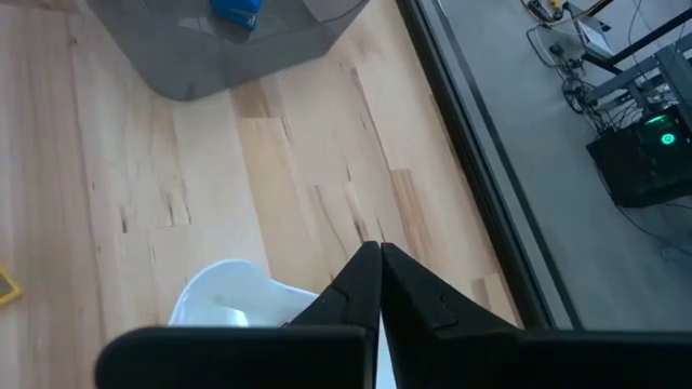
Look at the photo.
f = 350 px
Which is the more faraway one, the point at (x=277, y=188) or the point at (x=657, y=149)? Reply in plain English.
Comparing the point at (x=657, y=149) and the point at (x=277, y=188), the more distant object is the point at (x=657, y=149).
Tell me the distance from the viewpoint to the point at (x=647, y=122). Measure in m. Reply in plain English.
By my estimate, the point at (x=647, y=122) is 2.116 meters from the camera.
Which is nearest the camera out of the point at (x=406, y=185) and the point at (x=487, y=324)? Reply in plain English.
Between the point at (x=487, y=324) and the point at (x=406, y=185), the nearer to the camera turns out to be the point at (x=487, y=324).
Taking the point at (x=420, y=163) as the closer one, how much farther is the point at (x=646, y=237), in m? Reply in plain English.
The range offset of the point at (x=646, y=237) beyond the point at (x=420, y=163) is 1.965 meters.
